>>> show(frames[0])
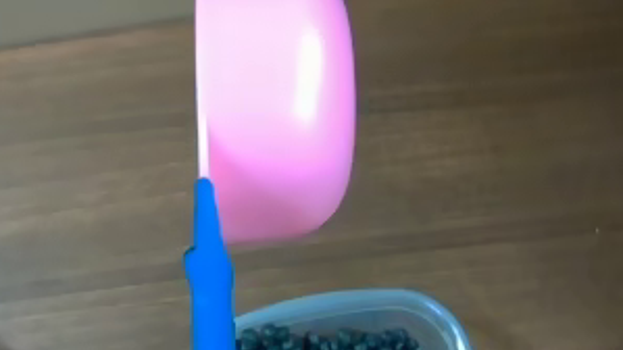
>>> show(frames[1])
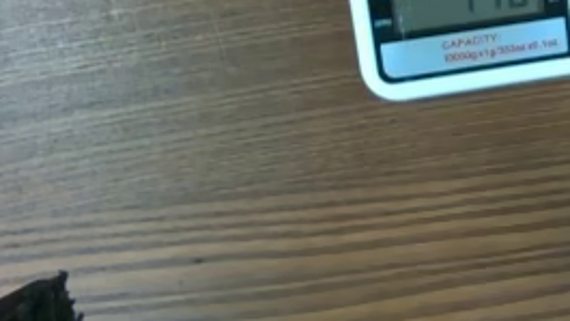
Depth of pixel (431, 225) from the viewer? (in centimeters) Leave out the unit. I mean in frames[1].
26.0
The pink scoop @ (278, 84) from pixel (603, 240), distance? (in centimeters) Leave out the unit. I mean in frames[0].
44.0
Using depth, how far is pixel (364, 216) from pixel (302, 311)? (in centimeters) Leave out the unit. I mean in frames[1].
4.3
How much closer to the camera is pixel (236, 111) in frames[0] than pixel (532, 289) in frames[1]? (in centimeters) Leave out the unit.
12.5
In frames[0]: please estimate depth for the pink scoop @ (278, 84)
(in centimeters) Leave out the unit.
13.5
